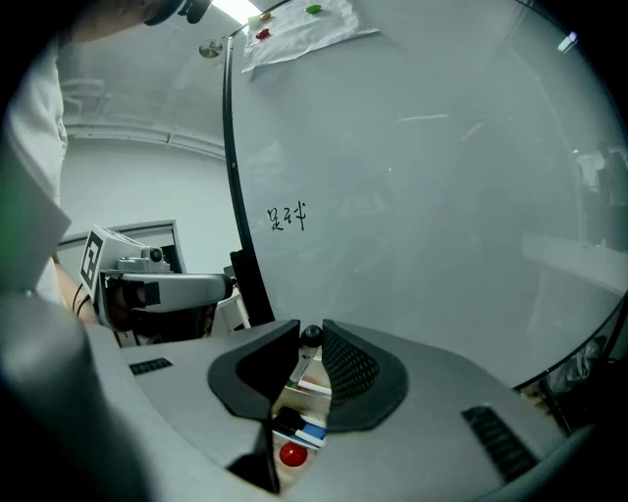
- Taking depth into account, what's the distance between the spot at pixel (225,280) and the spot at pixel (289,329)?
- 7.1 cm
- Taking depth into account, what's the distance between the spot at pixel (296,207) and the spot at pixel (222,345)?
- 13.2 cm
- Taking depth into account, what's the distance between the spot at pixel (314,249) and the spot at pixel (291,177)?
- 7.9 cm
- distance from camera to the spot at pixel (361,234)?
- 13.1 cm
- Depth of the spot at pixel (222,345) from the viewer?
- 5.5 cm
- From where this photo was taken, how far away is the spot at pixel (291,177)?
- 14.6 cm
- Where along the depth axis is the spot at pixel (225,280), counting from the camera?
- 11.7 cm
